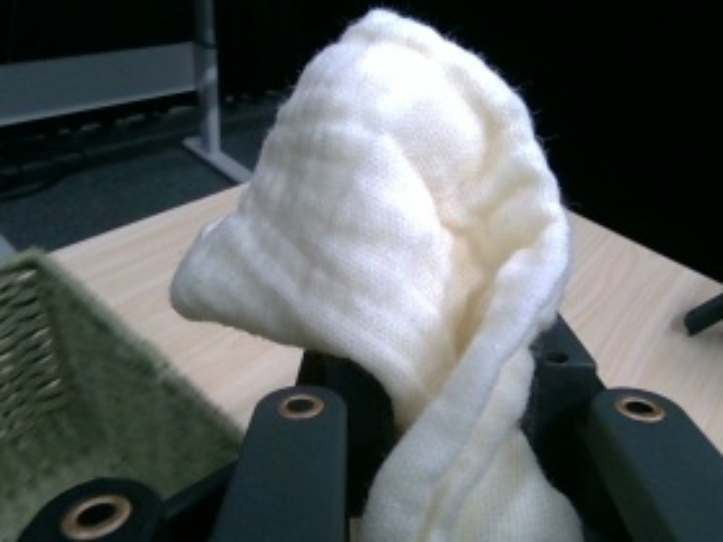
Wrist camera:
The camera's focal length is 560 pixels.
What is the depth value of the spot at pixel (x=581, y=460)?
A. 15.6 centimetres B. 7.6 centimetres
B.
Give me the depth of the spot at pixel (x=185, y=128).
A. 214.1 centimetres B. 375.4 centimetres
A.
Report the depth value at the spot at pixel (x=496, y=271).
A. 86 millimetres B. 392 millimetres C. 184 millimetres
A.
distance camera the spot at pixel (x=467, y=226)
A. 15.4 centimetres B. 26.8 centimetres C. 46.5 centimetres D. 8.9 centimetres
D.
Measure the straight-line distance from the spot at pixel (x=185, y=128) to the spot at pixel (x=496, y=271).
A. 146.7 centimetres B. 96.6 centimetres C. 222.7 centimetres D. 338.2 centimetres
C.
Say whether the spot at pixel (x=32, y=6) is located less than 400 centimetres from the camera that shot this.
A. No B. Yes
B.
